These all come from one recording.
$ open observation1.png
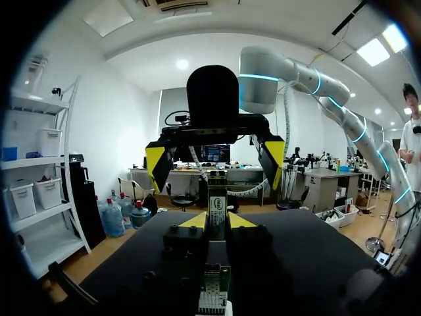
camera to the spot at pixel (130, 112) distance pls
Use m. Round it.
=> 2.2
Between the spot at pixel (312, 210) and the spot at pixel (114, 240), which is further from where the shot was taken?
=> spot at pixel (312, 210)
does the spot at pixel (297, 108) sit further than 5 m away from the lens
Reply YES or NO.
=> NO
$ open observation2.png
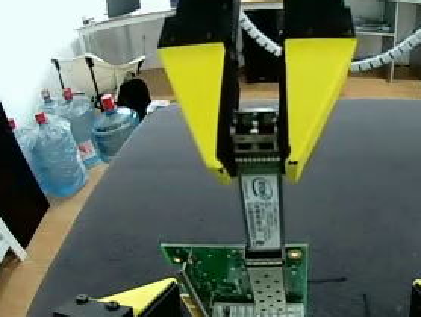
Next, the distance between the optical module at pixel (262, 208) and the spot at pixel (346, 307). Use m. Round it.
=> 0.2
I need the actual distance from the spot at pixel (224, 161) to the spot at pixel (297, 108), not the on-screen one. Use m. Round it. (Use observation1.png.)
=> 2.1
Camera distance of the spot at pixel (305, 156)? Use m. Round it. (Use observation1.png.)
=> 2.6
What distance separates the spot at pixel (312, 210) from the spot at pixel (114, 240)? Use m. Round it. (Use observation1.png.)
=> 2.6
